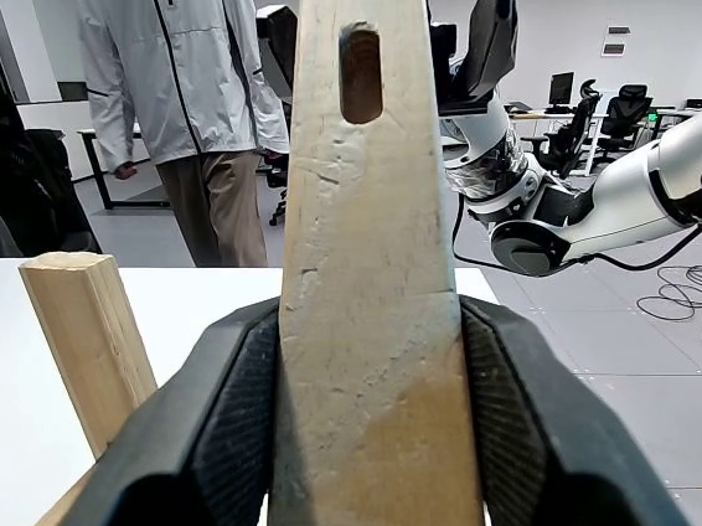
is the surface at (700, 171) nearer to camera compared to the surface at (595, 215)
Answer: Yes.
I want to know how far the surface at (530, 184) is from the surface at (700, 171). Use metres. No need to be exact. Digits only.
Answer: 0.11
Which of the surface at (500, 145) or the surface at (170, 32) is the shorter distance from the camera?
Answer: surface at (500, 145)
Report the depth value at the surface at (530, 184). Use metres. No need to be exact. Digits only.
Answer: 0.34
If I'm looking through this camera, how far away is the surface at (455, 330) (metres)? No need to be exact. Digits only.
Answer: 0.08
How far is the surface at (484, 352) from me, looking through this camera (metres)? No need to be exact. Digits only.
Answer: 0.07
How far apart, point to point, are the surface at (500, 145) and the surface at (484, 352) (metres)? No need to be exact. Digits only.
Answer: 0.30
